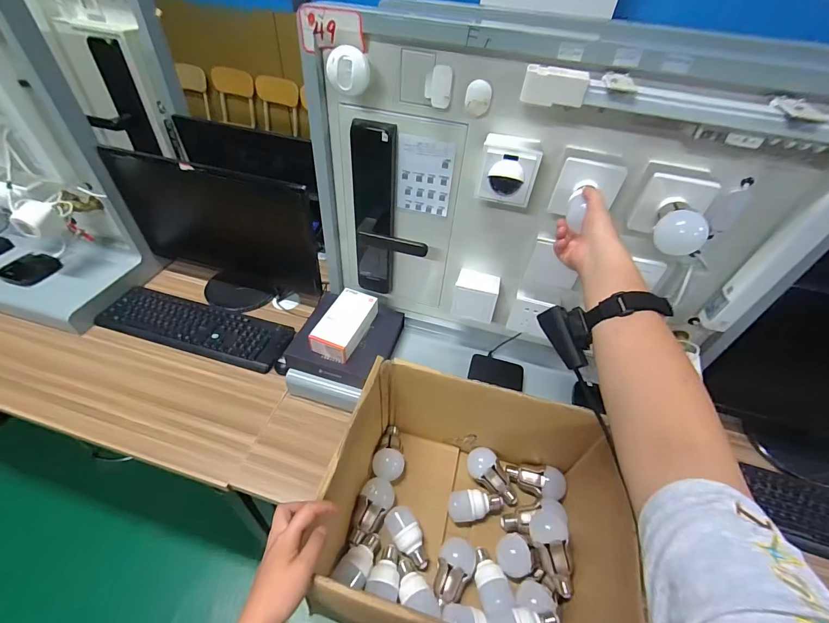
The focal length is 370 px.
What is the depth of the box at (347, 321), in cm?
79.2
